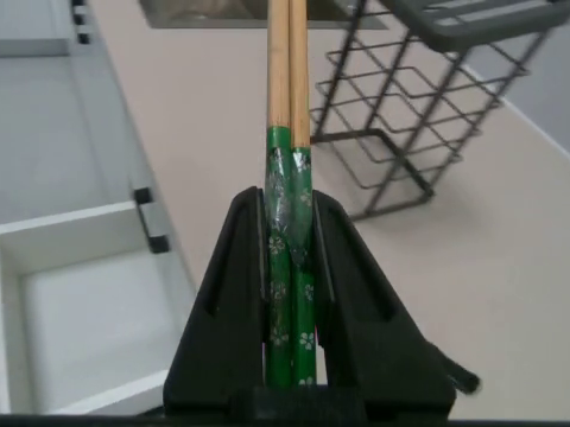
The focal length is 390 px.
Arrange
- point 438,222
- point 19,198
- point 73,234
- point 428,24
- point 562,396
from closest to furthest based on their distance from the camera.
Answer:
1. point 428,24
2. point 562,396
3. point 438,222
4. point 73,234
5. point 19,198

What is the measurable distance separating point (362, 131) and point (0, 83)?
5.213 feet

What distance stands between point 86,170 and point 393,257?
118.6 centimetres

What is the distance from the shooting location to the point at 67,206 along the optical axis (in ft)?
3.859

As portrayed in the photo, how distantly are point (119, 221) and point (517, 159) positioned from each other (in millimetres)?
651

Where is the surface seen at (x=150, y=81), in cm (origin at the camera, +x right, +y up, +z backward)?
(-17.1, 16.8, -47.5)

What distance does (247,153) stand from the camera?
447 mm

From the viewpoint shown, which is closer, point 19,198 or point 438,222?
point 438,222

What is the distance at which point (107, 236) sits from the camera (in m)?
0.672

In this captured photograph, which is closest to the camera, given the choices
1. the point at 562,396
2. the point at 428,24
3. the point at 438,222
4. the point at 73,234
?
the point at 428,24

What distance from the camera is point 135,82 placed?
1.524ft

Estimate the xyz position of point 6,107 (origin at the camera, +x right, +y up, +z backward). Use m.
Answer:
(-1.053, 0.403, -1.370)

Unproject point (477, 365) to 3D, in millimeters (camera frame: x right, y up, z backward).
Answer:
(184, -146, -382)

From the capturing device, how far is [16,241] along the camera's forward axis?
597 millimetres

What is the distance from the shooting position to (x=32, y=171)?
4.020 ft

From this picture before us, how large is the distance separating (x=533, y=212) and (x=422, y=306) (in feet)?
0.908

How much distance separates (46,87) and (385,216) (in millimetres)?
1575

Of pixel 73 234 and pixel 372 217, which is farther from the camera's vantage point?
pixel 73 234

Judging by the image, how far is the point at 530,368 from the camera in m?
0.405

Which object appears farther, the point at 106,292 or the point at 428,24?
the point at 106,292

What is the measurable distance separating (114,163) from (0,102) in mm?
996

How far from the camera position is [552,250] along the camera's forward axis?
0.527 m

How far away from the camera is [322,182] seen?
1.508ft
